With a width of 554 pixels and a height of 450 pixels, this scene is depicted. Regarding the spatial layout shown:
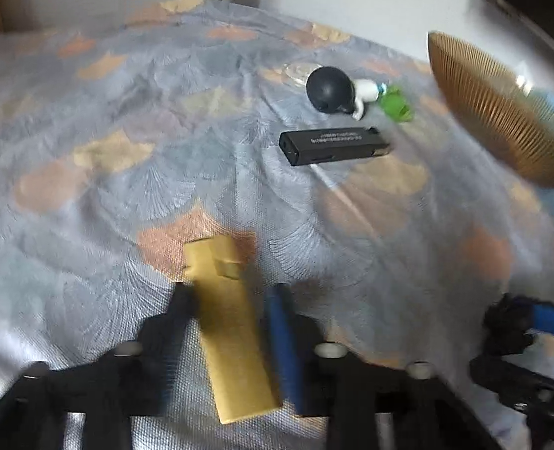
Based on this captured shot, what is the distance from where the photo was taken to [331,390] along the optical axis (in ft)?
0.23

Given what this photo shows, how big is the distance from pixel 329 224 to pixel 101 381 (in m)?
0.13

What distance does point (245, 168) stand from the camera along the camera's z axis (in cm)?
18.2

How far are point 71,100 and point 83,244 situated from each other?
0.511ft

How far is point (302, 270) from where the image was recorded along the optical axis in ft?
0.48

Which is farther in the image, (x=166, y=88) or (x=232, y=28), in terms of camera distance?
(x=232, y=28)

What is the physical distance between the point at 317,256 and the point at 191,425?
0.320ft

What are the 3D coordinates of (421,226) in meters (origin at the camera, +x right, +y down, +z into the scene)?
(0.092, 0.002, 0.179)

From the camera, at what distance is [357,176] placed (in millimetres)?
197

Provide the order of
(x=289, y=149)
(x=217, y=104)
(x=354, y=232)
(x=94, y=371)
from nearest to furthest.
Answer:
(x=94, y=371) < (x=354, y=232) < (x=289, y=149) < (x=217, y=104)

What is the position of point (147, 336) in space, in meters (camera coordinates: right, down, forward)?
(-0.038, 0.034, 0.082)

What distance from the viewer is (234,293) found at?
11.8 centimetres

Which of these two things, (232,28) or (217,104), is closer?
(217,104)

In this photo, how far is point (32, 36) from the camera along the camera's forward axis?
265mm

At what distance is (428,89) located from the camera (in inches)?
13.10

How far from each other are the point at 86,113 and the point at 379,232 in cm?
22.4

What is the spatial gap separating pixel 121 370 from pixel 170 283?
6.5 centimetres

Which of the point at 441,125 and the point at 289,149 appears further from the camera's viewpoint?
the point at 441,125

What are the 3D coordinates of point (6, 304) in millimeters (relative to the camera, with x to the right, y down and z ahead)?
(-126, 40, 100)

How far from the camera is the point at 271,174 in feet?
0.60

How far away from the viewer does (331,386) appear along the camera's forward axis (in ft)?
0.23

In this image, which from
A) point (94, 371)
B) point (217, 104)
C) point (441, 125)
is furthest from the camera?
point (441, 125)

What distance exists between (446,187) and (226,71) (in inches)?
8.35
